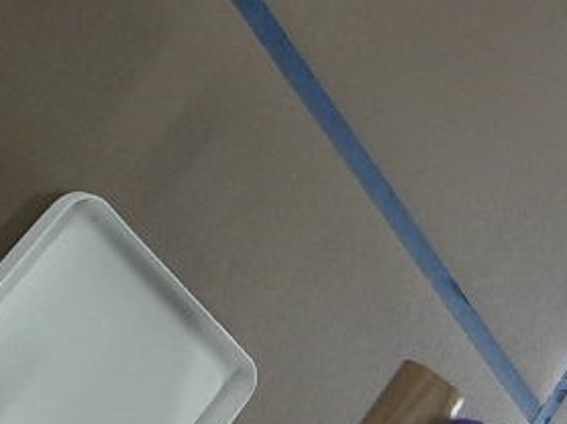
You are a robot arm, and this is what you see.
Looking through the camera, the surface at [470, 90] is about 40.6 cm away.
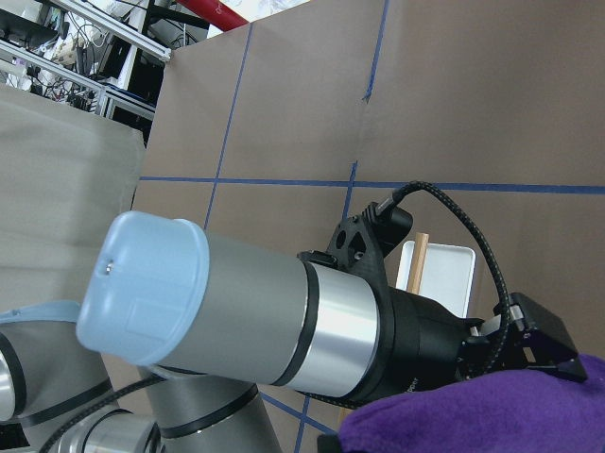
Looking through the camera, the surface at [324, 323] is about 24.9 cm away.
